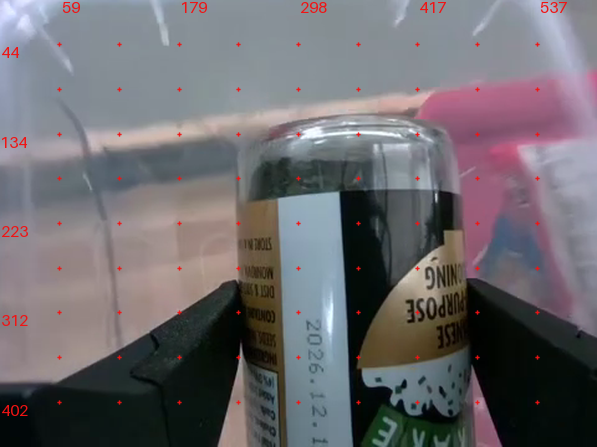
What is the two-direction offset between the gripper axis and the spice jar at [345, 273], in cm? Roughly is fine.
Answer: 0 cm left / 2 cm up
